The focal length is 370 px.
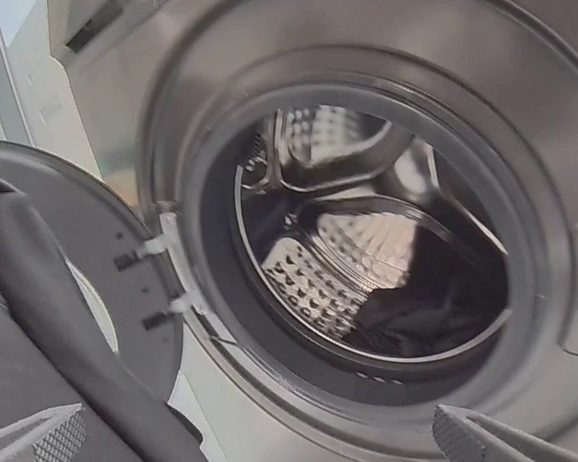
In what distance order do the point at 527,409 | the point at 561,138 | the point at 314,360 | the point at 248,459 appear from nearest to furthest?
the point at 561,138
the point at 527,409
the point at 314,360
the point at 248,459

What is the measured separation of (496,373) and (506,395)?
2.3 centimetres

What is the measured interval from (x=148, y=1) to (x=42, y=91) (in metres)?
2.020

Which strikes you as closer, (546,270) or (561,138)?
(561,138)

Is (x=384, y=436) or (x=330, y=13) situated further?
(x=384, y=436)

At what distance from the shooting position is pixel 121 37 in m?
0.296

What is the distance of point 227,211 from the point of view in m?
0.395

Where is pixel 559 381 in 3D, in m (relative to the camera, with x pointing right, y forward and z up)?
(0.190, 0.220, -0.104)

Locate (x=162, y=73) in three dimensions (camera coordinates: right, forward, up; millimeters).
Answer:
(-107, 294, 137)

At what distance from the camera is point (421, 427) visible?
0.311 meters

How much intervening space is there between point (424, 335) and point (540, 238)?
0.230 meters

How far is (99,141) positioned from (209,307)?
23.4 centimetres

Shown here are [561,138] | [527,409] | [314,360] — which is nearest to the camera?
[561,138]

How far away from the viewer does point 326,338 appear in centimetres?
43.7

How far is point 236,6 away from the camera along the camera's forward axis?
231mm

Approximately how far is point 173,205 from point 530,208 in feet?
1.043

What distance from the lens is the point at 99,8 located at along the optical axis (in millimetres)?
287

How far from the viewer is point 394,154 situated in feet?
1.700

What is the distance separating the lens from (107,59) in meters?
0.321

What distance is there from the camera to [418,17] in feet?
0.593

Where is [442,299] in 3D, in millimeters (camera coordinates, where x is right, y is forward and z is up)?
(178, 415, -79)

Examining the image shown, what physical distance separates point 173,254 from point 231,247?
0.214 feet

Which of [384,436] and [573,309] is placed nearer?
[573,309]
